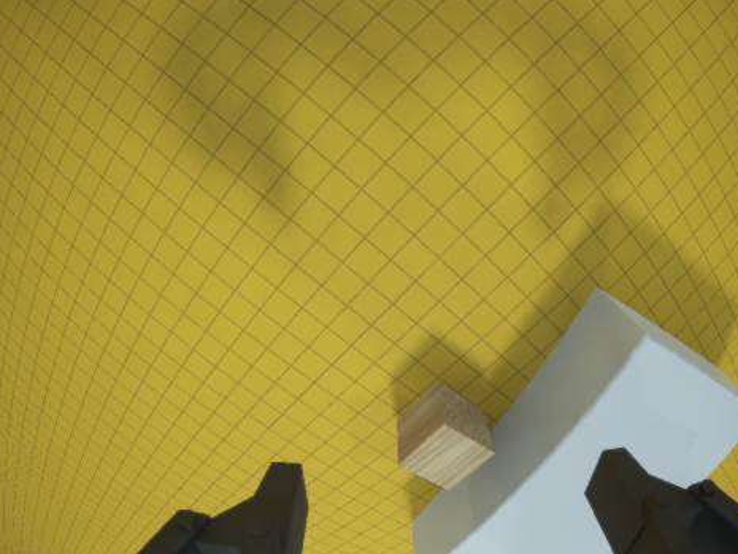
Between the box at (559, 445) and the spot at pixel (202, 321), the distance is 5 inches.
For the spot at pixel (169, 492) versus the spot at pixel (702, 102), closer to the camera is the spot at pixel (702, 102).
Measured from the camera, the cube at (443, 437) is 5 inches away.
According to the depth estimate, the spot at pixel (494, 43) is 4 inches from the camera.
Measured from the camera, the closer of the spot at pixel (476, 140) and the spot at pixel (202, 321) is the spot at pixel (476, 140).
